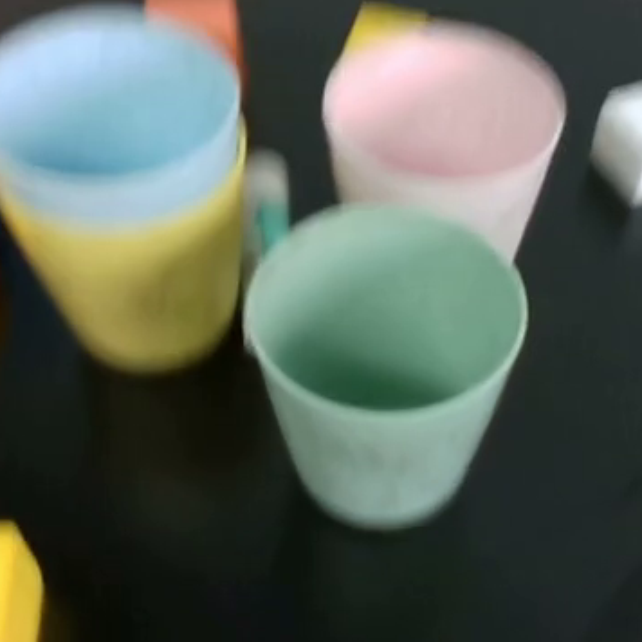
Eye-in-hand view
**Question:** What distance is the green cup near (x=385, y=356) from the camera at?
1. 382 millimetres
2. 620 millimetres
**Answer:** 1

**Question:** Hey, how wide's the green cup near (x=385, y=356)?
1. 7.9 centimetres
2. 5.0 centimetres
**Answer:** 1

